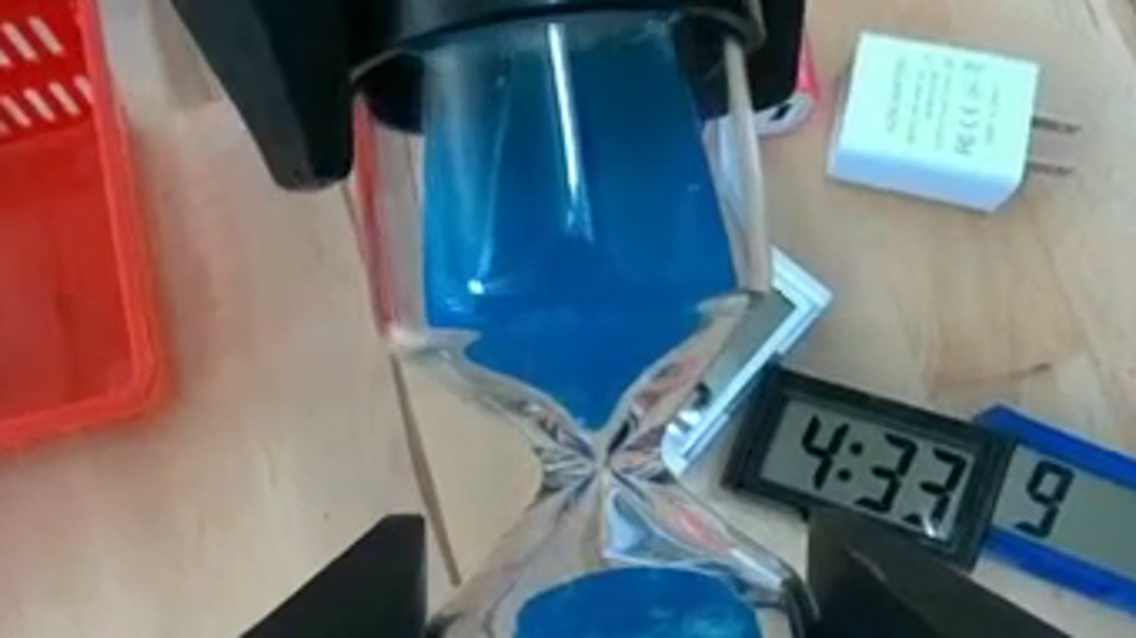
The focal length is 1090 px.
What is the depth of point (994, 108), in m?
0.28
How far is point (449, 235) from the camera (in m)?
0.09
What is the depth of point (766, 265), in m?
0.09
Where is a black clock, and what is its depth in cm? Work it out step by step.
Location: (853, 452)
Endpoints: (746, 421), (993, 503)
Size in pixels = √((993 - 746)² + (503 - 421)²) = 260 px
Physical size ≈ 6.0 cm
Depth = focal length × physical size / size in pixels = 1090 × 6.0 / 260 = 25.2 cm
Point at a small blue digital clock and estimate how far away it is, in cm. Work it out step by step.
Location: (1104, 522)
Endpoints: (1066, 583), (1117, 452)
Size in pixels = √((1117 - 1066)² + (583 - 452)²) = 141 px
Physical size ≈ 3.5 cm
Depth = focal length × physical size / size in pixels = 1090 × 3.5 / 141 = 27.1 cm
